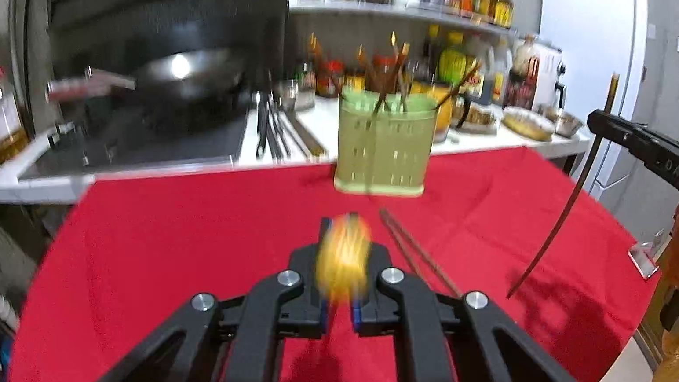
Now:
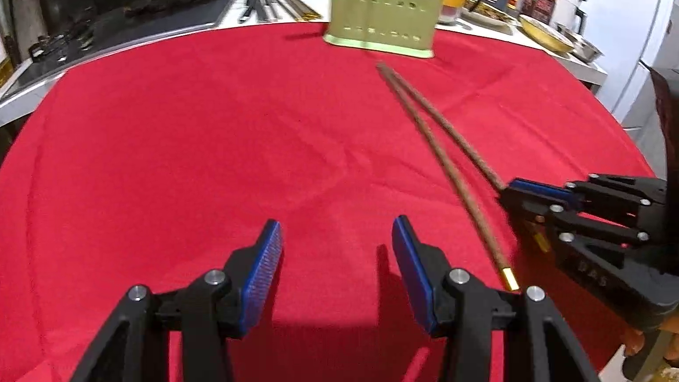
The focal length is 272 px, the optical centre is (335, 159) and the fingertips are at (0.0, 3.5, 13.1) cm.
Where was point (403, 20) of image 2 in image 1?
[398, 168]
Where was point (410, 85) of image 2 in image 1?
[405, 229]
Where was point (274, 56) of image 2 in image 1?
[294, 205]
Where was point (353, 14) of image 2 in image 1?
[358, 165]
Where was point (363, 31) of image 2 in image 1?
[366, 178]
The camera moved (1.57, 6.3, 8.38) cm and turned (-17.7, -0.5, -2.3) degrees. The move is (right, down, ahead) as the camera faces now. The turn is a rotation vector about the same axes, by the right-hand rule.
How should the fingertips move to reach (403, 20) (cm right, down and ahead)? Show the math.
Match in image 1: (398, 168)
Lens distortion: too large to triangulate
Depth by eye ≈ 28.6 cm
Right of the camera ≈ 8.0 cm
Down from the camera ≈ -16.5 cm
Offset = (right, down, depth) - fingertips = (8.0, -16.5, 28.6) - (0.0, 3.5, 13.1) = (8.0, -20.0, 15.5) cm
If I closed now, would that point be between the fingertips? no
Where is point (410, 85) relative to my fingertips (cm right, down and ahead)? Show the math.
Match in image 1: (405, 229)
Lens distortion: too large to triangulate
Depth by eye ≈ 26.0 cm
Right of the camera ≈ 7.5 cm
Down from the camera ≈ -7.5 cm
Offset = (right, down, depth) - fingertips = (7.5, -7.5, 26.0) - (0.0, 3.5, 13.1) = (7.5, -11.0, 12.9) cm
If I closed now, would that point be between the fingertips? no
